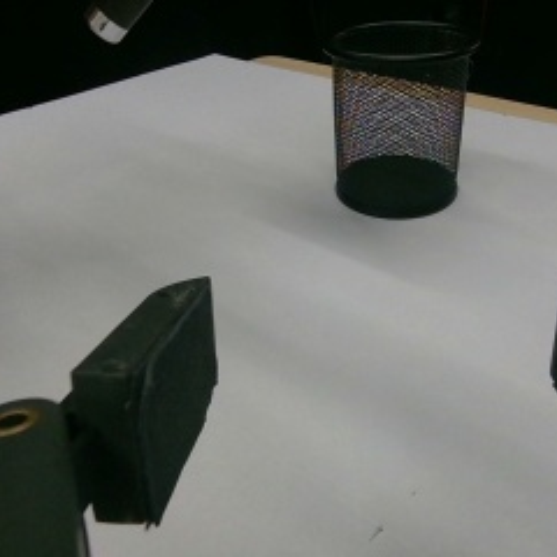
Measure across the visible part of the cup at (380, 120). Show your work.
Actual size ~ 7.5 cm
Edge pixels: (335, 120), (463, 120)
Size in the image = 463 - 335 = 128 px
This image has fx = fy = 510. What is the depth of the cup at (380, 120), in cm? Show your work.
Depth = focal length * actual size / size in the image = 510 * 7.5 / 128 = 29.9 cm
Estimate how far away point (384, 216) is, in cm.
32.0
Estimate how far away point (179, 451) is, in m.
0.077
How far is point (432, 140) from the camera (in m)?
0.289
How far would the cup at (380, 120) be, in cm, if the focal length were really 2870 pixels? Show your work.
Depth = focal length * actual size / size in the image = 2870 * 7.5 / 128 = 168.2 cm
